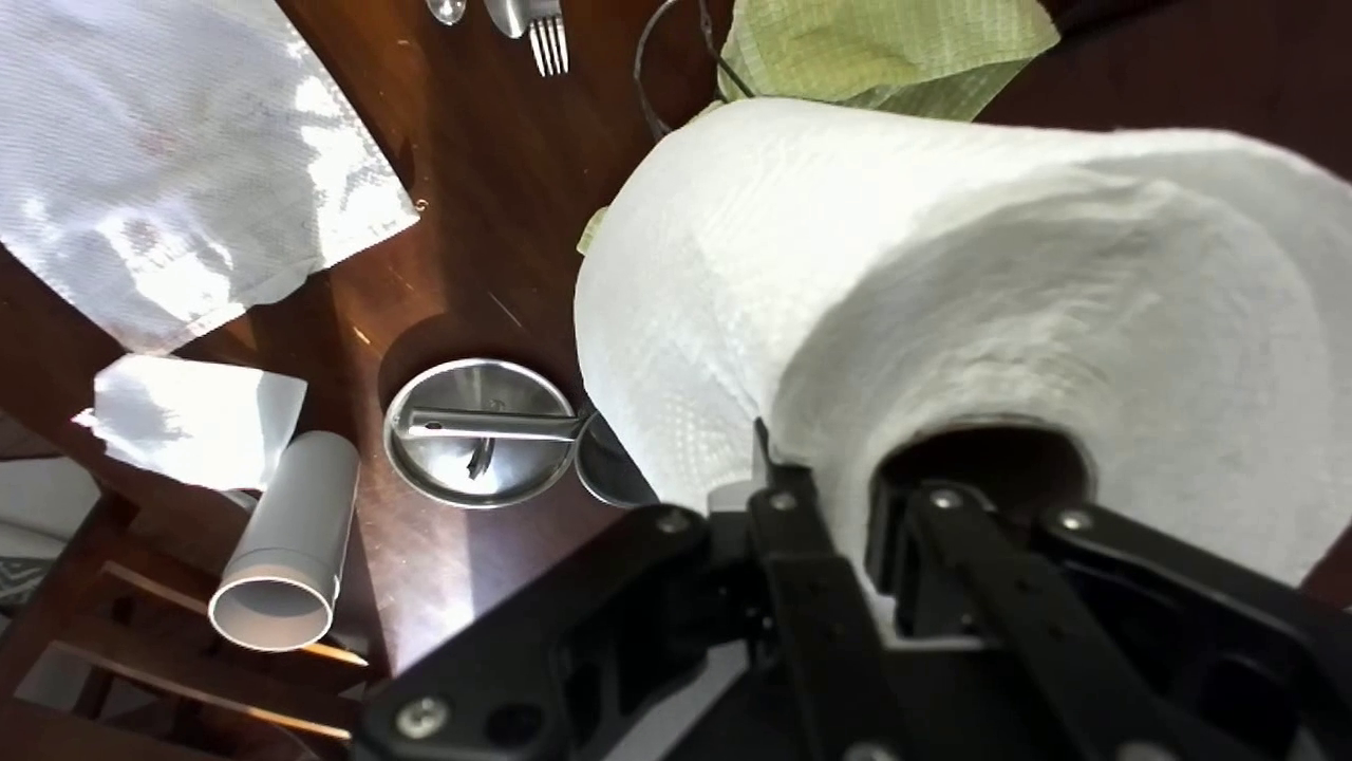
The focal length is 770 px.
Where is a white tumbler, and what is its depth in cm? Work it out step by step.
Position in the image: (269, 609)
Opposite edges: (254, 649), (348, 441)
Span in pixels = √((348 − 254)² + (649 − 441)²) = 228 px
Real span ≈ 20.3 cm
Depth = focal length × real span / span in pixels = 770 × 20.3 / 228 = 68.6 cm
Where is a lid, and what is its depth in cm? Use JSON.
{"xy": [467, 384], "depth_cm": 74.6}
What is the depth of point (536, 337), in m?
0.74
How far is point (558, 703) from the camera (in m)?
0.09
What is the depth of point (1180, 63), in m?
0.70
